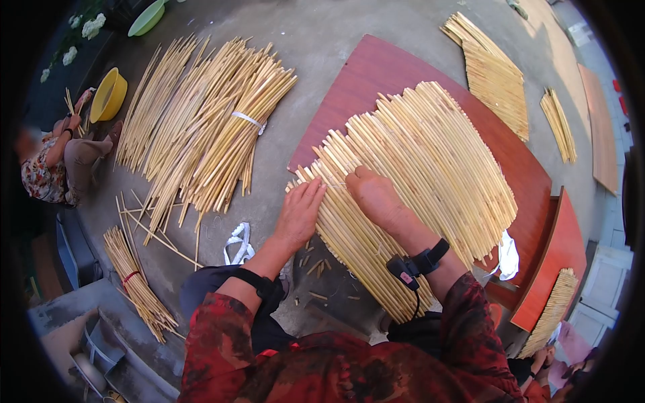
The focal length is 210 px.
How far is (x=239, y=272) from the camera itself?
11.74 inches

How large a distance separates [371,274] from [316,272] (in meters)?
0.269

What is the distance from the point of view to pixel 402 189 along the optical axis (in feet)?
1.429

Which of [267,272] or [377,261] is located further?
[377,261]

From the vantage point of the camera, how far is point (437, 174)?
428 millimetres

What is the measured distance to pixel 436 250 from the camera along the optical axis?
280mm

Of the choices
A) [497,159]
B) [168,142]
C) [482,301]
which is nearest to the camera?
[482,301]

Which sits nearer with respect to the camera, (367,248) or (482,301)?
(482,301)

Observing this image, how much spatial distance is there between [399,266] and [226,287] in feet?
0.920

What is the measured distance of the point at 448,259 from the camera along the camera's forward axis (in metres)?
0.271

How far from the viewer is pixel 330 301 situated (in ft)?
2.175

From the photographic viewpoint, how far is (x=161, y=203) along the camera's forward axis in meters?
0.646

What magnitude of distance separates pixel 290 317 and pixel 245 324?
0.512 metres

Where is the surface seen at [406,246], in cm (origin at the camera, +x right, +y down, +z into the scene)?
(13.4, 7.4, 30.5)

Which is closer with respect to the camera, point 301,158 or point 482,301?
point 482,301

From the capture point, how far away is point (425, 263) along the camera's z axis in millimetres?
285

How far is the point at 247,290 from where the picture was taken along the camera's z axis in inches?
10.81

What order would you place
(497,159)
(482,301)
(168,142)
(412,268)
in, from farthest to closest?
(168,142) → (497,159) → (412,268) → (482,301)

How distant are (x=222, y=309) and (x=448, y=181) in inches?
20.38

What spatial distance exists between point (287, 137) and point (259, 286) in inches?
19.57

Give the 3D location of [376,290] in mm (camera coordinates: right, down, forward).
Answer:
(127, 214, 442)

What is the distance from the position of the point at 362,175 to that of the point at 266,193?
0.395 m

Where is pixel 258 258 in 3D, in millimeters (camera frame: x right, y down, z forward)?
(-110, 101, 330)
